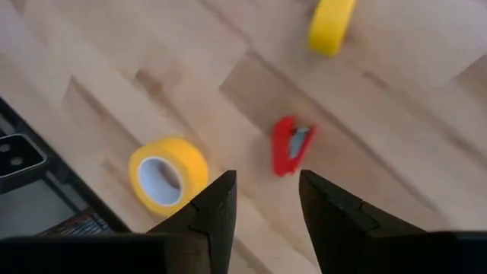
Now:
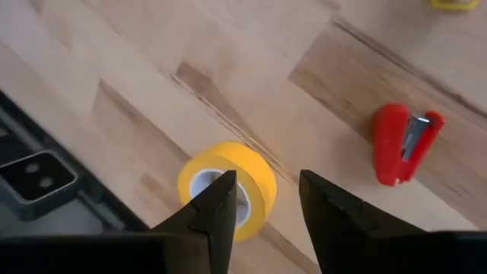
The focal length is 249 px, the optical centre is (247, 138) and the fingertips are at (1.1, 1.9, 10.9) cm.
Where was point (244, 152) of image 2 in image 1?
[184, 146]
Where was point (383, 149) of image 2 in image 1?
[276, 148]
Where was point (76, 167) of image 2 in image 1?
[46, 150]
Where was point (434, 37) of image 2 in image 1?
[315, 72]
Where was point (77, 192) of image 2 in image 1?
[45, 172]
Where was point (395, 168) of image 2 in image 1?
[285, 163]
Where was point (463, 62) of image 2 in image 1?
[332, 90]
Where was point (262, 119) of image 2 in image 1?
[200, 120]
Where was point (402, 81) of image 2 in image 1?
[294, 100]
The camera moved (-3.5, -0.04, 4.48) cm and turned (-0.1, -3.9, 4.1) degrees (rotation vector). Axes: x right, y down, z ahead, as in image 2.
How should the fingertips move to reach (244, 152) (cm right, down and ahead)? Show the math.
In image 1: (184, 146)
Lens distortion: small
Without the rotation = (184, 146) rotated by (0.1, 3.9, -4.1) degrees = (202, 149)
Disparity in x = 202 - 244 = -42 px
Pixels from centre = 202 - 247 = -45 px
Depth = (focal length * move right - pixels from centre * move ahead) / disparity = (249 * (-3.5) - (-45) * 4.48) / (-42) = (-871.5 - (-201.6)) / (-42) = -669.9 / (-42) = 15.9 cm
Right of the camera = (x - centre x) * depth / focal length = (244 - 247) * 15.9 / 249 = -0.2 cm
Down from the camera = (y - centre y) * depth / focal length = (152 - 138) * 15.9 / 249 = 0.9 cm
From the fingertips = (right, down, depth) - fingertips = (-0.2, 0.9, 15.9) - (1.1, 1.9, 10.9) = (-1.3, -1.0, 5.0) cm
Is that point where the fingertips would close? no
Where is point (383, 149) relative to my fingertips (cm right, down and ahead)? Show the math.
In image 1: (276, 148)
Lens distortion: small
Without the rotation = (276, 148) rotated by (0.1, 3.9, -4.1) degrees = (294, 145)
Disparity in x = 294 - 383 = -89 px
Pixels from centre = 294 - 247 = 47 px
Depth = (focal length * move right - pixels from centre * move ahead) / disparity = (249 * (-3.5) - 47 * 4.48) / (-89) = (-871.5 - 210.56) / (-89) = -1082.06 / (-89) = 12.2 cm
Right of the camera = (x - centre x) * depth / focal length = (383 - 247) * 12.2 / 249 = 6.7 cm
Down from the camera = (y - centre y) * depth / focal length = (149 - 138) * 12.2 / 249 = 0.5 cm
From the fingertips = (right, down, depth) - fingertips = (6.7, 0.5, 12.2) - (1.1, 1.9, 10.9) = (5.6, -1.4, 1.3) cm
Is that point where the fingertips would close? no
